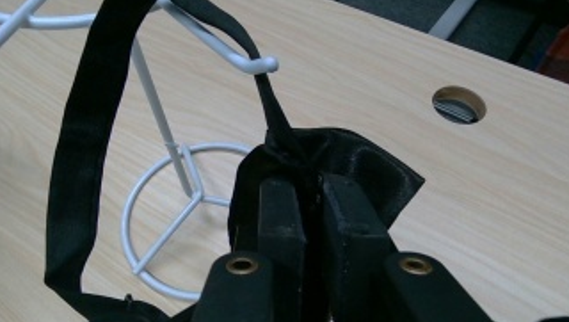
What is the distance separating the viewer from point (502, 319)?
259 millimetres

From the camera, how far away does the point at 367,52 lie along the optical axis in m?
0.413

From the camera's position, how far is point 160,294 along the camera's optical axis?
0.265 metres

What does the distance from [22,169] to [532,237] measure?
42.0 centimetres

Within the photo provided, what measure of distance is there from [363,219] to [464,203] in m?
0.263

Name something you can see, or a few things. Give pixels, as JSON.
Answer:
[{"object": "black strap", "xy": [88, 136]}]

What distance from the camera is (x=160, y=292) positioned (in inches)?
10.41

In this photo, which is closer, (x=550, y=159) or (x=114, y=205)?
(x=114, y=205)

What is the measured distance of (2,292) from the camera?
0.266m

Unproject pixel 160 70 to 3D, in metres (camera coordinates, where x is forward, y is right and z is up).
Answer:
(0.399, -0.127, 0.093)

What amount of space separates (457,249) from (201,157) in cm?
21.7

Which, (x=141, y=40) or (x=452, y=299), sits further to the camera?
(x=141, y=40)

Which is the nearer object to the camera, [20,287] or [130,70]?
[20,287]

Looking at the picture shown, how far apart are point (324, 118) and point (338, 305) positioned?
11.55 inches

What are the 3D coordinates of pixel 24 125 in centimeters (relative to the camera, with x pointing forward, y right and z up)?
(35.7, -24.5, 3.4)

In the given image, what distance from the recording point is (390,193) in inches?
4.55

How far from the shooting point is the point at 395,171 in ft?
0.376

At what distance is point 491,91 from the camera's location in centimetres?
38.0
